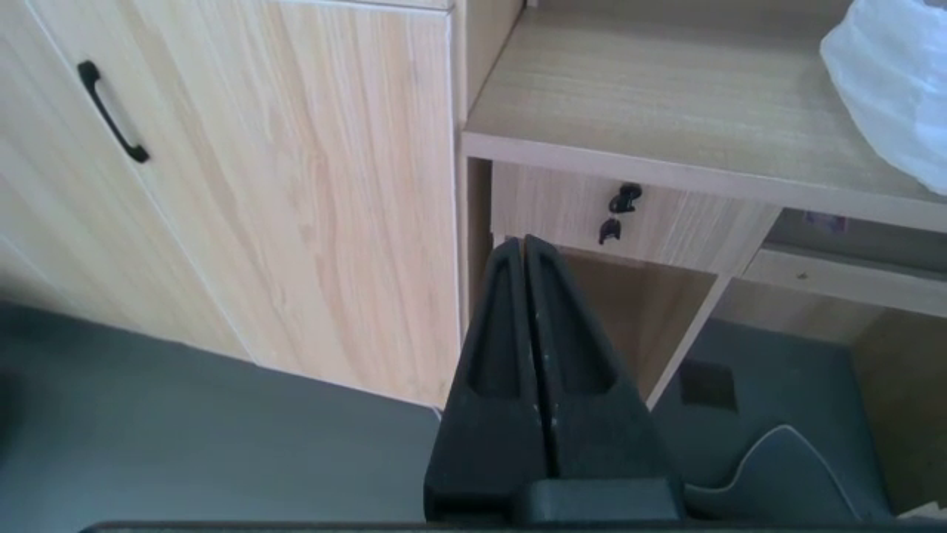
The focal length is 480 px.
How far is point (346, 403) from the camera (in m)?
1.008
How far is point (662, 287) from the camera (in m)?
0.844
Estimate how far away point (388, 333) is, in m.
0.806
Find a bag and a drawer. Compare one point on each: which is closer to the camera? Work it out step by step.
Bag: at (885, 45), depth: about 44.0 cm
Drawer: at (691, 230), depth: about 53.3 cm
Comparison: 44.0 < 53.3
Closer: bag
